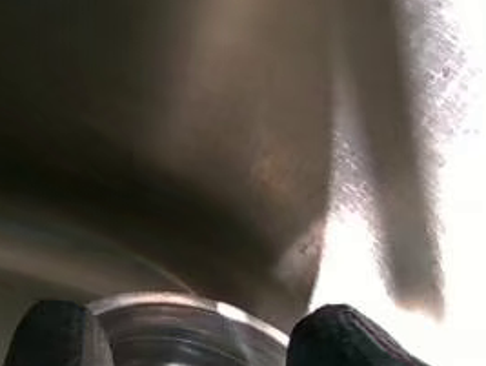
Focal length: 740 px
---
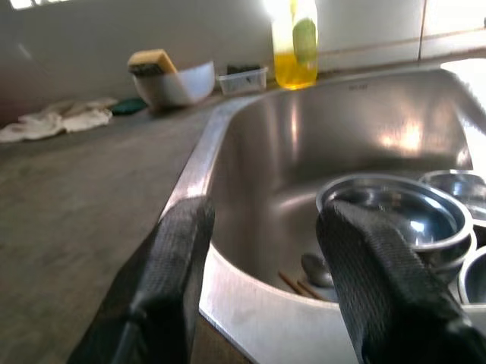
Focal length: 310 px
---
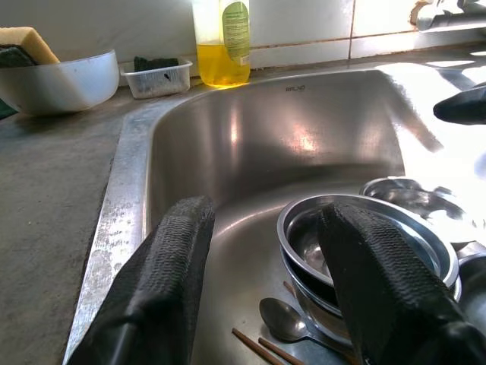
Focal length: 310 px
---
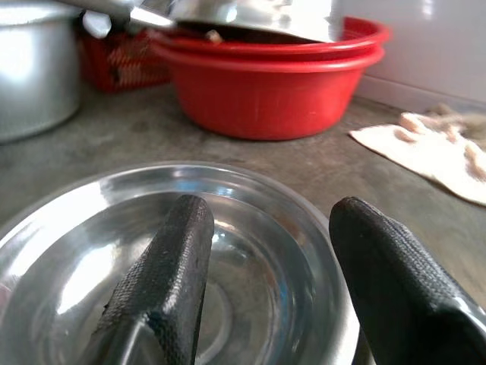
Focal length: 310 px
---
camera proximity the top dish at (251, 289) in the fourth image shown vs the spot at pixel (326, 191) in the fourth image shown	The top dish at (251, 289) in the fourth image shown
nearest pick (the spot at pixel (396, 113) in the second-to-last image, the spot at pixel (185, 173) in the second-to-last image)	The spot at pixel (185, 173) in the second-to-last image
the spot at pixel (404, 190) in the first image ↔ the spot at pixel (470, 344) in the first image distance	6 centimeters
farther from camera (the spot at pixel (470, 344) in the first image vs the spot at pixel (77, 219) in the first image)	The spot at pixel (77, 219) in the first image
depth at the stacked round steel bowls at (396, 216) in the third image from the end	41 centimeters
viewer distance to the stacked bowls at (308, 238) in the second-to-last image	32 centimeters
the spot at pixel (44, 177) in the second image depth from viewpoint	32 centimeters
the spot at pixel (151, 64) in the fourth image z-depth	49 centimeters
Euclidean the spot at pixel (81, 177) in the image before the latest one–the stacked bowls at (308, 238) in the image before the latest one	22 centimeters
